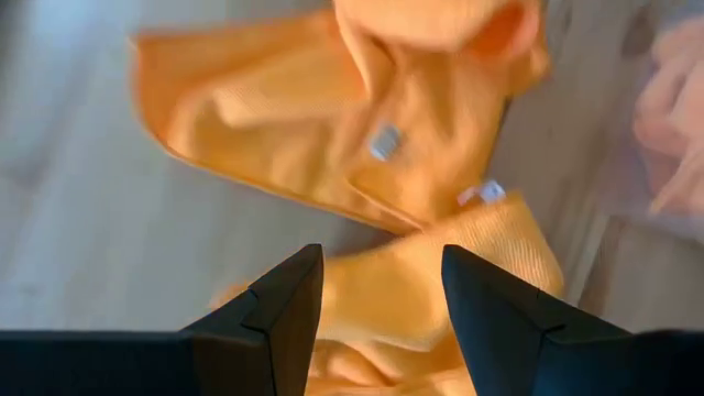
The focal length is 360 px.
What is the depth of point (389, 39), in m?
0.22
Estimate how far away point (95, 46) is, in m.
0.28
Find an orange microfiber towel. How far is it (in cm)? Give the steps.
Position in the image: (333, 105)
Edges: (142, 116), (499, 116)
Span in the image = 499 - 142 = 357 px
True span ≈ 24.0 cm
Distance from the camera = focal length · true span / span in the image = 360 · 24.0 / 357 = 24.2 cm
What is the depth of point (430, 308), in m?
0.21
